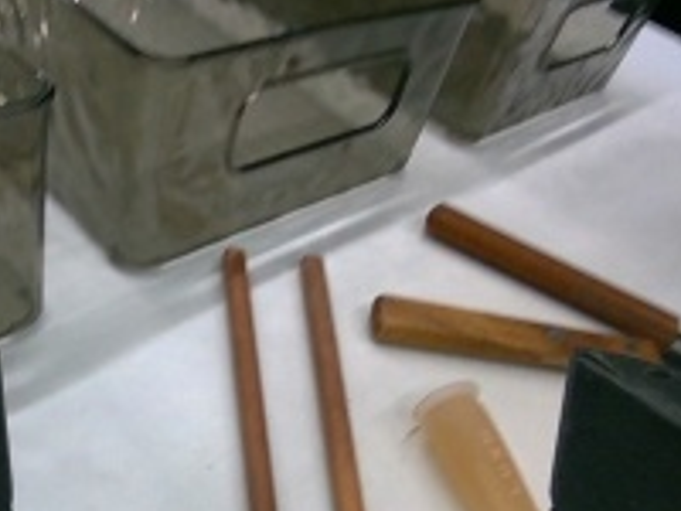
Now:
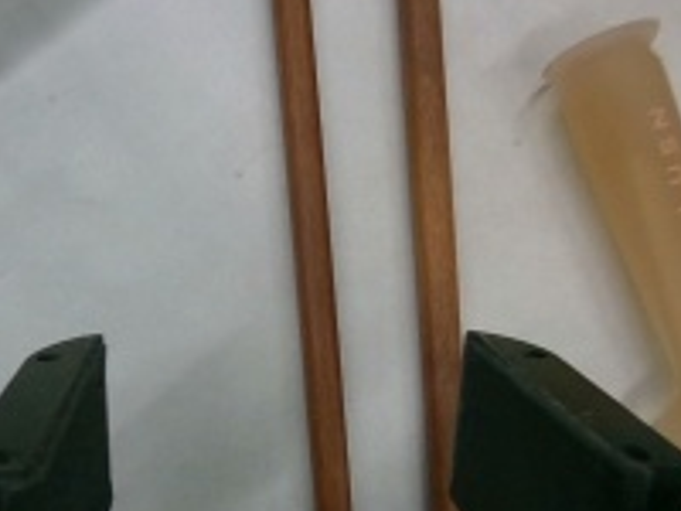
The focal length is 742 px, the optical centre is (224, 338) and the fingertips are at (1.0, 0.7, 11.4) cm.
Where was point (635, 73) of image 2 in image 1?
[467, 411]
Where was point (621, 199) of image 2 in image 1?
[474, 490]
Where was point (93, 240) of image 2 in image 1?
[104, 499]
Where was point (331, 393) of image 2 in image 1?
out of view
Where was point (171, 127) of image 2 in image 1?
[165, 434]
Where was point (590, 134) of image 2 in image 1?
[448, 450]
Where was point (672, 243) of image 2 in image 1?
out of view
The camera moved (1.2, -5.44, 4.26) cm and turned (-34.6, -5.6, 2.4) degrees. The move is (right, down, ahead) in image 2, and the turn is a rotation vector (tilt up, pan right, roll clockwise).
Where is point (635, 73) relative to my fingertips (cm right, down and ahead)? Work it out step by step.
Match in image 1: (467, 411)
Lens distortion: small
Corrected for the turn = (467, 411) rotated by (34.6, 5.6, -2.4) degrees = (588, -96)
Shift in y = -96 - 73 = -169 px
Pixels from centre = -96 - 338 = -434 px
Depth = (focal length × move down - pixels from centre × move ahead) / shift = (742 × (-5.44) - (-434) × 4.26) / (-169) = (-4036.48 - (-1848.84)) / (-169) = -2187.64 / (-169) = 12.9 cm
Right of the camera = (x - centre x) × depth / focal length = (635 - 224) × 12.9 / 742 = 7.1 cm
Down from the camera = (y - centre y) × depth / focal length = (73 - 338) × 12.9 / 742 = -4.6 cm
From the fingertips = (right, down, depth) - fingertips = (7.1, -4.6, 12.9) - (1.0, 0.7, 11.4) = (6.1, -5.3, 1.5) cm
Between the fingers? no
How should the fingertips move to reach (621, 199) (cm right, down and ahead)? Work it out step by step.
Match in image 1: (474, 490)
Lens distortion: small
Corrected for the turn = (474, 490) rotated by (34.6, 5.6, -2.4) degrees = (578, 5)
Shift in y = 5 - 199 = -194 px
Pixels from centre = 5 - 338 = -333 px
Depth = (focal length × move down - pixels from centre × move ahead) / shift = (742 × (-5.44) - (-333) × 4.26) / (-194) = (-4036.48 - (-1418.58)) / (-194) = -2617.9 / (-194) = 13.5 cm
Right of the camera = (x - centre x) × depth / focal length = (621 - 224) × 13.5 / 742 = 7.2 cm
Down from the camera = (y - centre y) × depth / focal length = (199 - 338) × 13.5 / 742 = -2.5 cm
From the fingertips = (right, down, depth) - fingertips = (7.2, -2.5, 13.5) - (1.0, 0.7, 11.4) = (6.2, -3.2, 2.1) cm
Between the fingers? no
